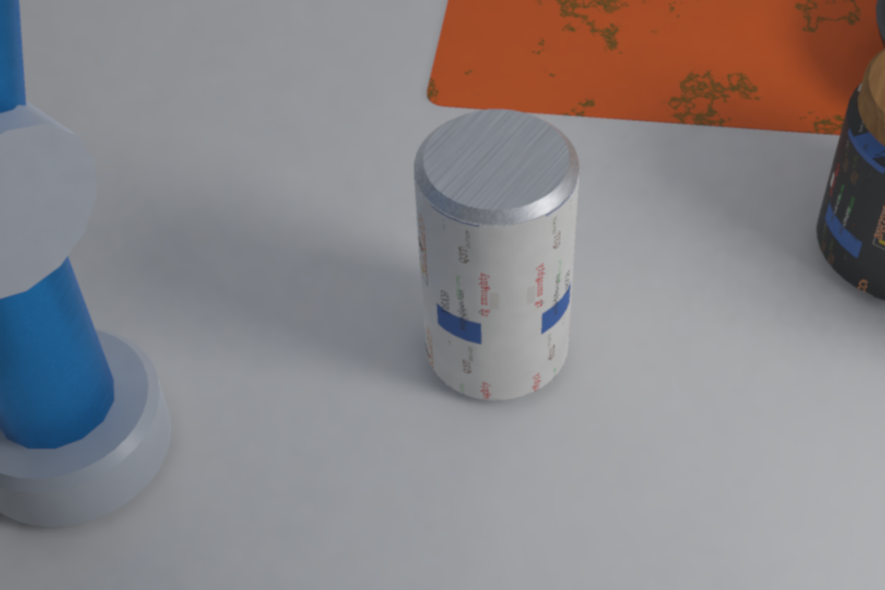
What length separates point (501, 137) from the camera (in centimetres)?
52.6

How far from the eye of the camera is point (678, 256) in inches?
25.41

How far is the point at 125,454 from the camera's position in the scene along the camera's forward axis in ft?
1.78

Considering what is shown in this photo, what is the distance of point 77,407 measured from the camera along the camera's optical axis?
53.1 centimetres

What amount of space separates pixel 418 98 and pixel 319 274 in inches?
5.44

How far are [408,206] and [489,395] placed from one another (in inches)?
5.26

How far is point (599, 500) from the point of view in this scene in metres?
0.56

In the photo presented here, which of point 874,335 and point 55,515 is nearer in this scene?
point 55,515

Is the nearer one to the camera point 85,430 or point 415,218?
point 85,430

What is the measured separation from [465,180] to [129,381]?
17.3 cm

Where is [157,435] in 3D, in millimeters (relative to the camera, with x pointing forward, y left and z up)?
(560, 122, -60)

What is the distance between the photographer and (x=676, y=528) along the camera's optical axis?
54.6cm

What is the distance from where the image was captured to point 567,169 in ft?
1.69

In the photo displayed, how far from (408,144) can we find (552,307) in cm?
18.7

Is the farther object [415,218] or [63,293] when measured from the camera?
[415,218]

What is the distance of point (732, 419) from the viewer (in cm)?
58.1

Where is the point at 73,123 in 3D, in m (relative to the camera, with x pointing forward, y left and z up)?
(0.725, 0.205, 0.095)
